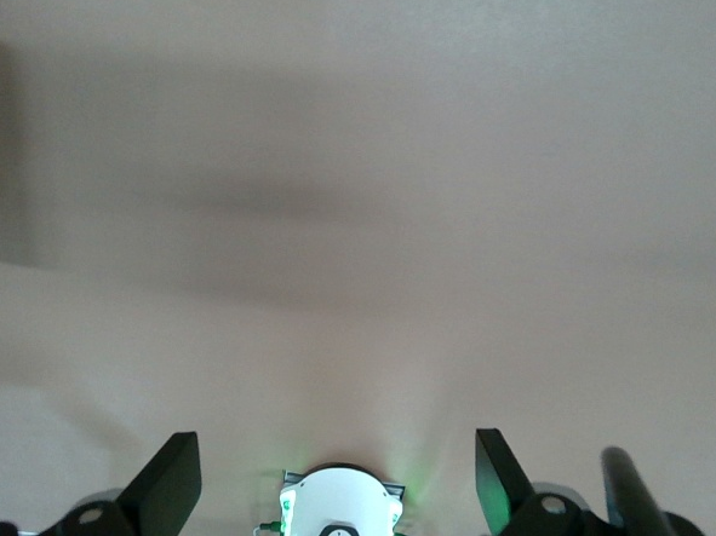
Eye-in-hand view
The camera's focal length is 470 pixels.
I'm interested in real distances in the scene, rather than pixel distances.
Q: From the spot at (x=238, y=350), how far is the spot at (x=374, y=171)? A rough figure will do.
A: approximately 0.30 m
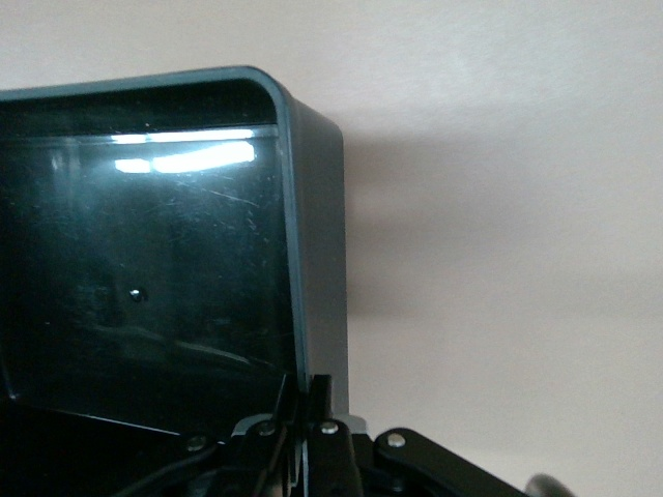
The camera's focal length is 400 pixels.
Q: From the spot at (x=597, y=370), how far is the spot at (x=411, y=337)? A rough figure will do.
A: approximately 0.13 m
